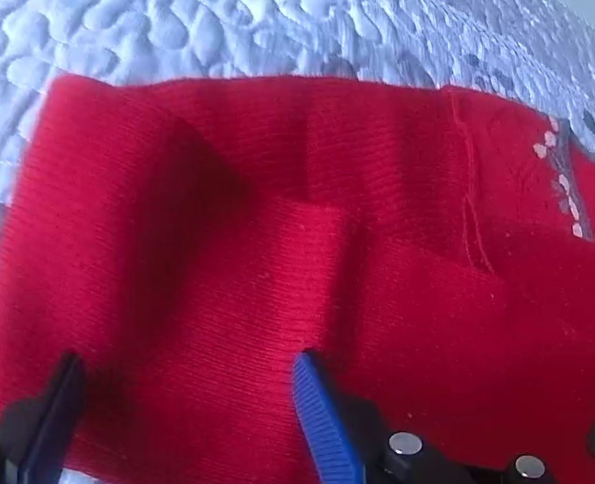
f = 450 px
(1) Can you tell me whether the surface at (10,319) or the surface at (198,97) is closer to the camera?
Solution: surface at (10,319)
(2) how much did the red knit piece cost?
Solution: can't tell from the photo
(3) Give an estimate of the distance between the surface at (83,108) and the surface at (100,25). (in centimeters) Just the number.
Solution: 7.4
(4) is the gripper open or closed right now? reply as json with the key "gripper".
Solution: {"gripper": "open"}
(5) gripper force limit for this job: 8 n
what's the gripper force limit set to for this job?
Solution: 8 n
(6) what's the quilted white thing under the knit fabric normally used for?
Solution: it looks like a quilted bed cover, which is normally used to cover a bed and keep people warm.
(7) Tell me the distance from the viewpoint to the red knit sweater near (373,298). (in centimeters) Just the number.
Solution: 16.2
